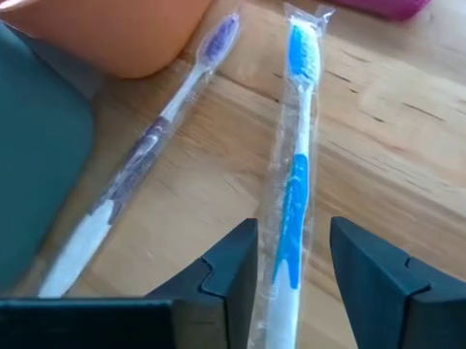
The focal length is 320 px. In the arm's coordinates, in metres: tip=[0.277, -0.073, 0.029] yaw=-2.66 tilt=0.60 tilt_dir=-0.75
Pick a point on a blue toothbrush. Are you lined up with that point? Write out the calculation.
Blue toothbrush: pixel (294, 184)
Spot straight below the gripper: (310, 230)
Gap right in the image: about -0.006 m
Gap up in the image: about 0.021 m
Image right, in the arm's axes = (cos(yaw), sin(yaw)) = (cos(-2.66), sin(-2.66)) = (-0.886, -0.463)
Image up, in the arm's axes = (-sin(yaw), cos(yaw)) = (0.463, -0.886)
Move = gap right * image right + gap up * image up = -0.006 * (-0.886, -0.463) + 0.021 * (0.463, -0.886) = (0.015, -0.016) m
Target = tip + move = (0.277, -0.073) + (0.015, -0.016) = (0.292, -0.089) m
Distance to move = sqrt(0.015^2 + (-0.016)^2) = 0.022 m
Lined up (within 0.02 m)? 0.022 >= 0.02, so no
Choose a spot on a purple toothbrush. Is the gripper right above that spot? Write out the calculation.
Purple toothbrush: pixel (151, 159)
Spot straight below the gripper: (310, 230)
Gap right in the image: about -0.081 m
Gap up in the image: about 0.037 m
Image right, in the arm's axes = (cos(yaw), sin(yaw)) = (cos(-2.66), sin(-2.66)) = (-0.886, -0.463)
Image up, in the arm's axes = (-sin(yaw), cos(yaw)) = (0.463, -0.886)
Move = gap right * image right + gap up * image up = -0.081 * (-0.886, -0.463) + 0.037 * (0.463, -0.886) = (0.089, 0.005) m
Target = tip + move = (0.277, -0.073) + (0.089, 0.005) = (0.366, -0.068) m
Distance to move = sqrt(0.089^2 + 0.005^2) = 0.089 m
Lined up (within 0.02 m)? 0.089 >= 0.02, so no
